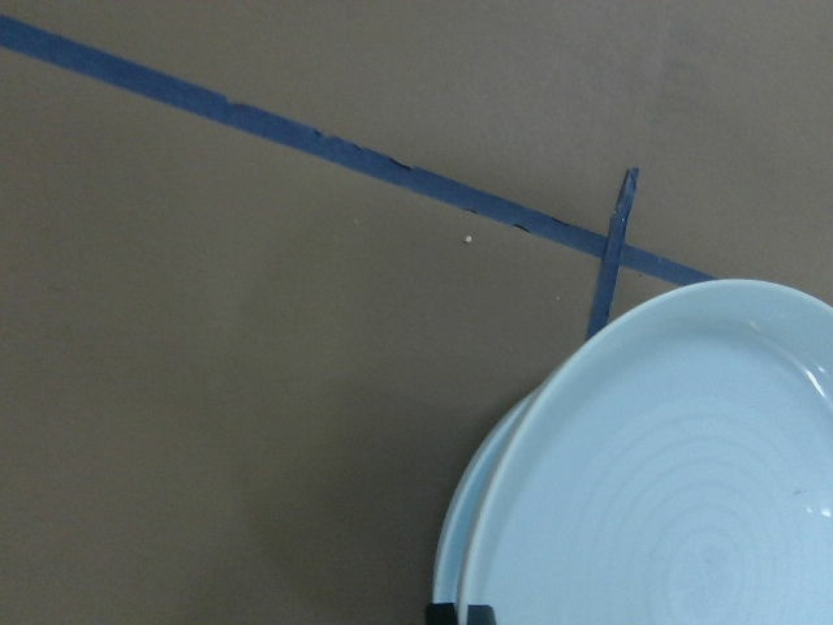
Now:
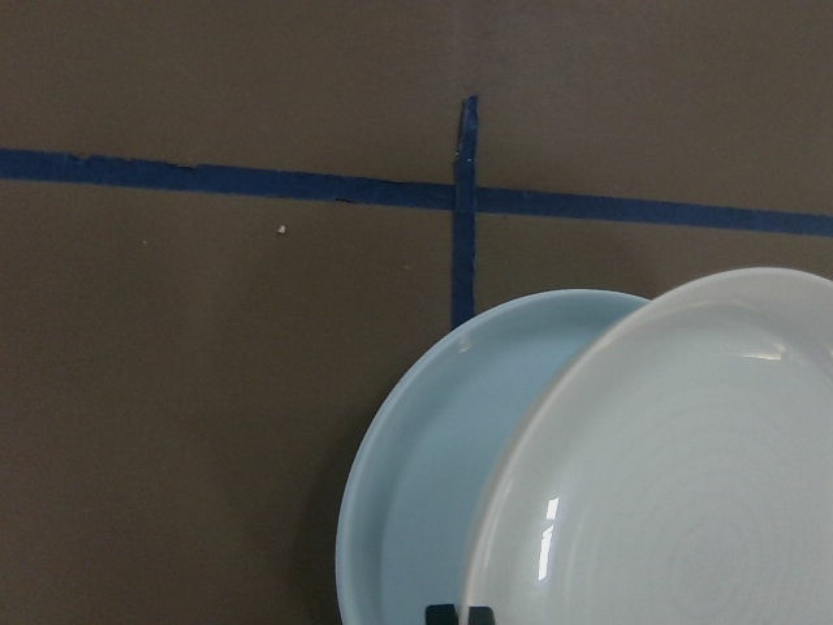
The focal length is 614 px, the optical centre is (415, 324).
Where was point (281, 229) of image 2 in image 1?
[468, 239]
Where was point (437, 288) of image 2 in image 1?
[578, 322]
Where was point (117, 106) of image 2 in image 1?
[362, 100]
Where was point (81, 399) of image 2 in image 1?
[271, 346]
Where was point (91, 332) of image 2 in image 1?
[295, 288]
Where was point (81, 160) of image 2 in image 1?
[323, 137]
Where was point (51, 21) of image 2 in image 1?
[327, 16]
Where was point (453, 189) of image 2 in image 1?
[606, 241]
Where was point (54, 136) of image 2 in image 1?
[306, 111]
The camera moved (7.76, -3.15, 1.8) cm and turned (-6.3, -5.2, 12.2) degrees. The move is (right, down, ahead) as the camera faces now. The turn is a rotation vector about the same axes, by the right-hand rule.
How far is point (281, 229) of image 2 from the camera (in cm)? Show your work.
Match in image 1: (468, 239)
Lens distortion: small
With the camera's turn undone = (468, 239) rotated by (6.3, 5.2, -12.2) degrees = (499, 152)
Parallax in x = 499 - 281 = 218 px
Pixels from centre = 499 - 415 = 84 px
Depth = (focal length × move right - pixels from centre × move ahead) / parallax = (614 × 7.76 - 84 × 1.8) / 218 = (4764.64 - 151.2) / 218 = 4613.44 / 218 = 21.2 cm
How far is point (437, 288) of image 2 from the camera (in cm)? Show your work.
Match in image 1: (578, 322)
Lens distortion: small
With the camera's turn undone = (578, 322) rotated by (6.3, 5.2, -12.2) degrees = (629, 212)
Parallax in x = 629 - 437 = 192 px
Pixels from centre = 629 - 415 = 214 px
Depth = (focal length × move right - pixels from centre × move ahead) / parallax = (614 × 7.76 - 214 × 1.8) / 192 = (4764.64 - 385.2) / 192 = 4379.44 / 192 = 22.8 cm
